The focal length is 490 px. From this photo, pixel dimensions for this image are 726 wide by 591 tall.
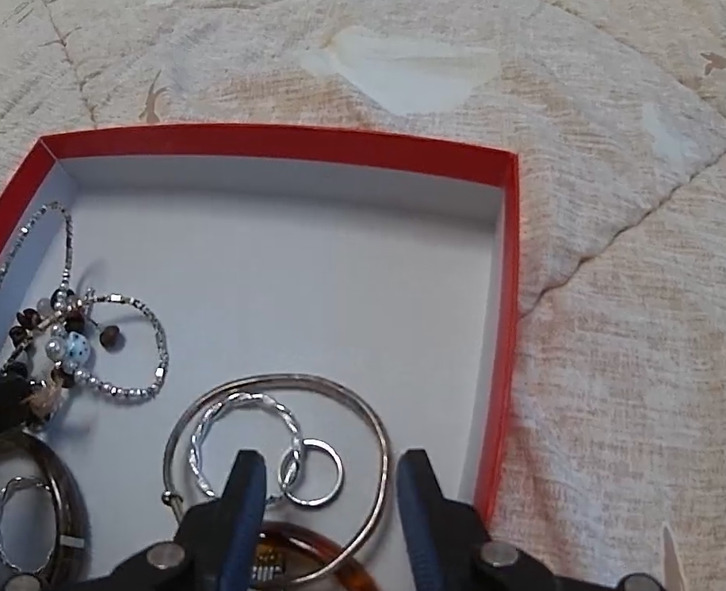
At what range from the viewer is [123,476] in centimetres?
14.3

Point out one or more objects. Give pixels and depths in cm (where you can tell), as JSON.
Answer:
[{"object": "silver bangle", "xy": [370, 421]}, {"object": "quilted bedspread", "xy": [694, 277], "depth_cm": 15.6}]

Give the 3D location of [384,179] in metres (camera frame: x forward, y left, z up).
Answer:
(0.171, -0.008, 0.041)

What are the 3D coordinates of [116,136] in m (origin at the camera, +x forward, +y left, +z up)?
(0.177, 0.100, 0.068)

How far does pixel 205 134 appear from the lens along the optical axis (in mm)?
171

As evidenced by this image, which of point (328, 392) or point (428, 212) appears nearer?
point (328, 392)

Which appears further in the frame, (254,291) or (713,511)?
(254,291)

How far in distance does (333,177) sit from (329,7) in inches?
7.69

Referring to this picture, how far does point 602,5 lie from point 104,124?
1.111 feet

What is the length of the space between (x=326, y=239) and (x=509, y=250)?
0.07 metres

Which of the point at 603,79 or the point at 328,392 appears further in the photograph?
the point at 603,79

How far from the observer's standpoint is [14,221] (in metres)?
0.17

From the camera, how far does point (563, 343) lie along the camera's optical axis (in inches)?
6.01

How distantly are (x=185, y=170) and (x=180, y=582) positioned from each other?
0.527ft

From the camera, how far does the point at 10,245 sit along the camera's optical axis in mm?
174

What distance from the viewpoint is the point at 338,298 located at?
0.17 m

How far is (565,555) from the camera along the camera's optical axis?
117 millimetres

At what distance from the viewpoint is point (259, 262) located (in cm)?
17.8
